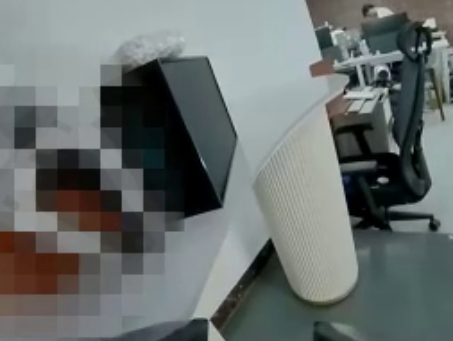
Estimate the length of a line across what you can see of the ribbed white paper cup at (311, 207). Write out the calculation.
True size ≈ 25.8 cm
Edge pixels: (264, 218), (344, 200)
Size in pixels = sqrt((344 - 264)^2 + (218 - 200)^2) = 82 px
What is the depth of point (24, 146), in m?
0.152
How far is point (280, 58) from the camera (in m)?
1.400
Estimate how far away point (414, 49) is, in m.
0.947
